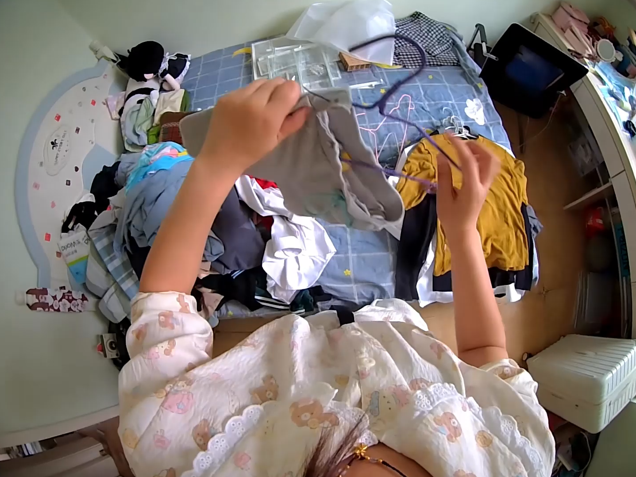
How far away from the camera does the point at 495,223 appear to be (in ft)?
2.839

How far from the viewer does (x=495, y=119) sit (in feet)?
3.233

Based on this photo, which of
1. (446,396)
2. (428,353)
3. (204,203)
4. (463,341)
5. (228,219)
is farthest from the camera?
(228,219)

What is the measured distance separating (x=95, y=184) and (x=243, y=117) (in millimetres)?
1460

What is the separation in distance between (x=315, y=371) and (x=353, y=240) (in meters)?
0.734

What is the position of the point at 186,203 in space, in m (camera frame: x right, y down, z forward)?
(-0.151, -0.039, 0.286)

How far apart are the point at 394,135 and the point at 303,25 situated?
77.4 cm

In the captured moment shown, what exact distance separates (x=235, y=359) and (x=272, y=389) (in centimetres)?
5.4

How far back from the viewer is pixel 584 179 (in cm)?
121.8

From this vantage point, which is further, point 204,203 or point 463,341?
point 463,341

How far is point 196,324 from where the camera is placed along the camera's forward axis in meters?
0.289

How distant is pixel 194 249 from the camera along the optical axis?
321 mm

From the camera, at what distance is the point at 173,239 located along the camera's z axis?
30.1 centimetres

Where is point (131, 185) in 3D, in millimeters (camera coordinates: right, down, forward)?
(-710, -197, 840)

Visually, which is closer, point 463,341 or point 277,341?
point 277,341

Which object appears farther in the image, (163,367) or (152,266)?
(152,266)

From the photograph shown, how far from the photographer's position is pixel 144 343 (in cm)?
24.7

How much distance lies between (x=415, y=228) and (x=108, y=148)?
1671 mm

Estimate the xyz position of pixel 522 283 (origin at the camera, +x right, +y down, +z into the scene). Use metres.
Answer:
(0.807, 0.178, 0.843)

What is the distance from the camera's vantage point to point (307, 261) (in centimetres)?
98.8

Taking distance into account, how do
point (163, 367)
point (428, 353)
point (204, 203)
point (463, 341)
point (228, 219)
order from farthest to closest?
point (228, 219) → point (463, 341) → point (428, 353) → point (204, 203) → point (163, 367)

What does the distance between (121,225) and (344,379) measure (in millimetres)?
991

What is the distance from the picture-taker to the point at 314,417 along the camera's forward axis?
0.183m
